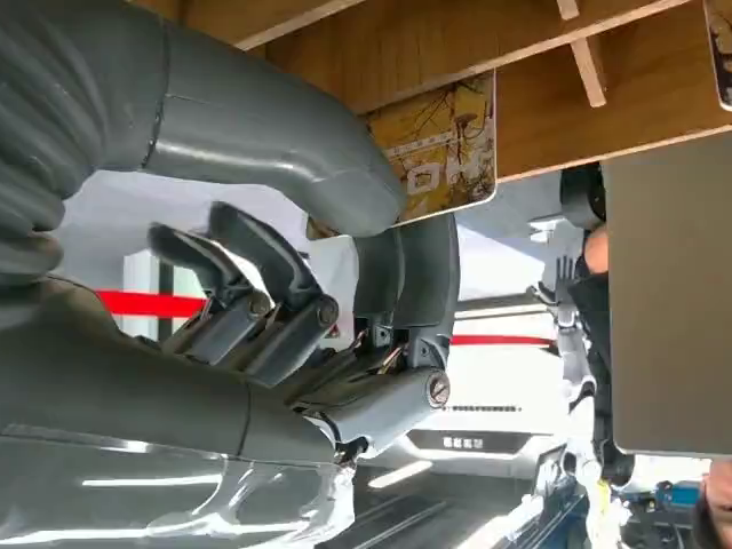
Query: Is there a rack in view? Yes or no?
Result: yes
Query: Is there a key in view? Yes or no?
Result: no
